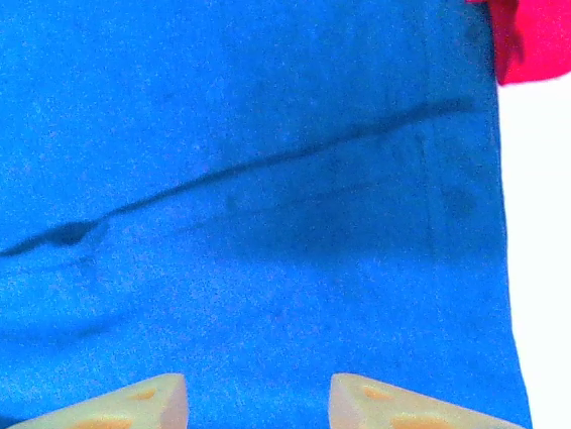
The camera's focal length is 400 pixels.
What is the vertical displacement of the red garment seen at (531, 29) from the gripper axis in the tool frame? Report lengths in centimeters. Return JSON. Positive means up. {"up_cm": 7.9}
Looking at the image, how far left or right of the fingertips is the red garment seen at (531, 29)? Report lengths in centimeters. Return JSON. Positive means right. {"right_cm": 9.0}
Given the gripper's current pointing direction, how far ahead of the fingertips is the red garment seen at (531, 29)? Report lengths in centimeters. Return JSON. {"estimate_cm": 7.9}
